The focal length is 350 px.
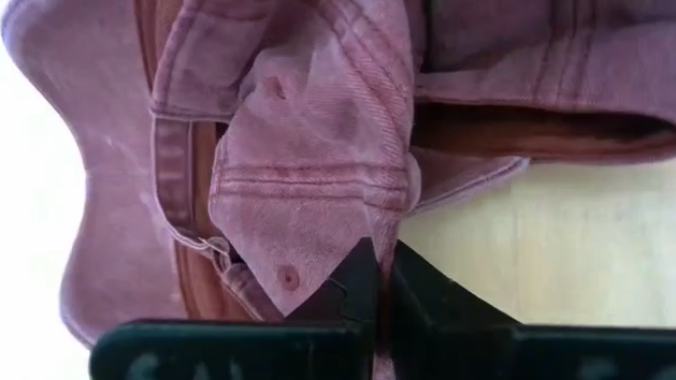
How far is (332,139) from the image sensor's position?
11.1 centimetres

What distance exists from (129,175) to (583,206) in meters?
0.201

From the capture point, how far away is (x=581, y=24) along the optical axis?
0.113 m

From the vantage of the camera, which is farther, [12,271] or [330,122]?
[12,271]

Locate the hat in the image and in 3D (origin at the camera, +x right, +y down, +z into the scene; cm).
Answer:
[316,126], at (-0.7, -2.1, 11.4)

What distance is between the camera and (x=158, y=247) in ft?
0.566

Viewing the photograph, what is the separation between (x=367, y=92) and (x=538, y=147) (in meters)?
0.067

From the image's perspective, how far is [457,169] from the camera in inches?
5.10

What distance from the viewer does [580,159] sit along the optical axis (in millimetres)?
118

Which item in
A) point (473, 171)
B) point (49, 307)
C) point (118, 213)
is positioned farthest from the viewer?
point (49, 307)

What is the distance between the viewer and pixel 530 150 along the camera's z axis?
0.122 m

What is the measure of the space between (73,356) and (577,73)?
0.287m

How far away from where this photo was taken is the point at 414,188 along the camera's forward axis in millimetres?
101

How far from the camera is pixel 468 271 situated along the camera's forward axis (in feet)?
0.455

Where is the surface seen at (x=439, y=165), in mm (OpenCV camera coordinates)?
(38, -9, 132)

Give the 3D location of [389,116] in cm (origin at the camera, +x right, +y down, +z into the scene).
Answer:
(1.5, -2.1, 9.8)

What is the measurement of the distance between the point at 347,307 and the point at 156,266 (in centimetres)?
14.2

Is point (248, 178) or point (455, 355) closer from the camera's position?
point (455, 355)
